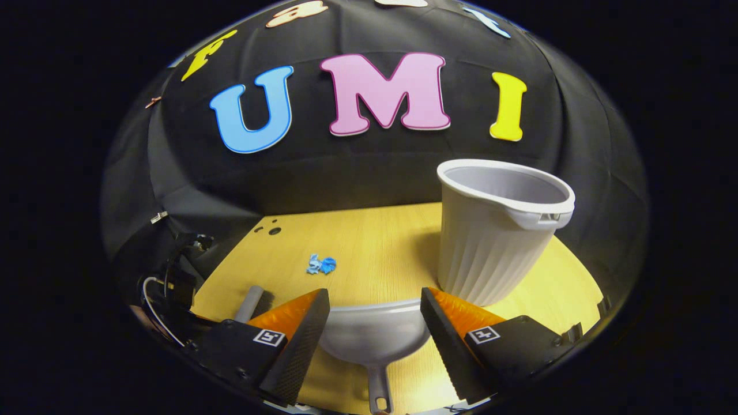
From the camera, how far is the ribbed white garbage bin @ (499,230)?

164 mm

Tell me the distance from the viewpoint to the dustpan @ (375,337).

236 mm

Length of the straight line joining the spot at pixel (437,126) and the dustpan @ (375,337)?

614 mm

